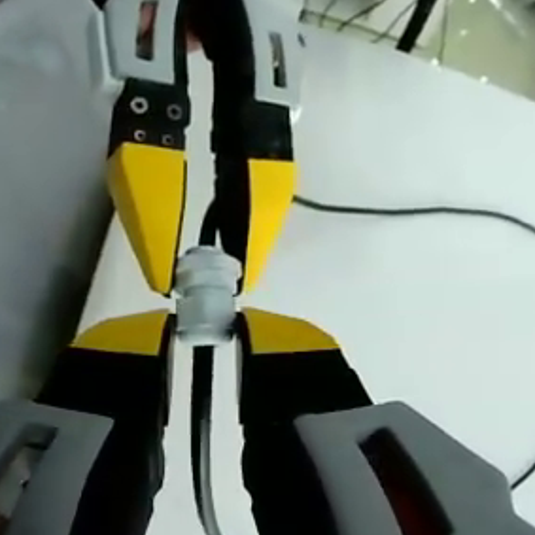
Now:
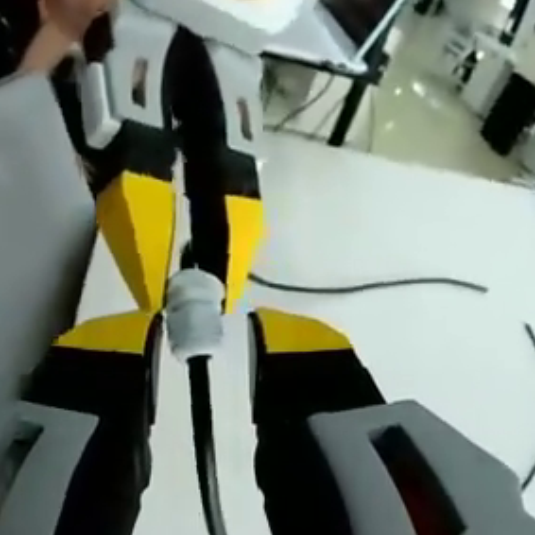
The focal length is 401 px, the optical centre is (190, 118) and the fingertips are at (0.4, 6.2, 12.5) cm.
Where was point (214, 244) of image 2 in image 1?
[235, 214]
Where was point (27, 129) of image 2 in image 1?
[63, 27]
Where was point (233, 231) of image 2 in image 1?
[255, 202]
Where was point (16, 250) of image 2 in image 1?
[52, 155]
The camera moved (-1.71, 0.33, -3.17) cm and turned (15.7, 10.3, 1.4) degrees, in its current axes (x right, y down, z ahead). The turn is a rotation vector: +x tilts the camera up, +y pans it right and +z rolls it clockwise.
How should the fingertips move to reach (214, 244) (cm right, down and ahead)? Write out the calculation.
Same point in image 1: (235, 214)
Lens distortion: too large to triangulate
Depth ≈ 15.9 cm
Right of the camera ≈ 1.0 cm
Down from the camera ≈ 5.2 cm
From the fingertips = (right, down, depth) - fingertips = (1.0, 5.2, 15.9) - (0.4, 6.2, 12.5) = (0.6, -1.0, 3.4) cm
Between the fingers? no
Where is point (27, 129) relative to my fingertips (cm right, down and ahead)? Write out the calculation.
Same point in image 1: (63, 27)
Lens distortion: too large to triangulate
Depth ≈ 32.7 cm
Right of the camera ≈ -14.1 cm
Down from the camera ≈ 0.9 cm
From the fingertips = (right, down, depth) - fingertips = (-14.1, 0.9, 32.7) - (0.4, 6.2, 12.5) = (-14.5, -5.3, 20.2) cm
Between the fingers? no
